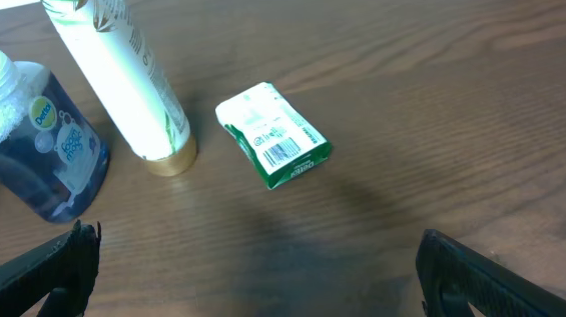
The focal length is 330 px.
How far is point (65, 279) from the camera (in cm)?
8.1
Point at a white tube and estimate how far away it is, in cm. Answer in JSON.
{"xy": [120, 68], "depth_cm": 18.9}
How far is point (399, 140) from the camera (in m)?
0.261
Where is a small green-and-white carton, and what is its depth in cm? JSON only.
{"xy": [274, 137], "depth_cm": 24.2}
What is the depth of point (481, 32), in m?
0.336
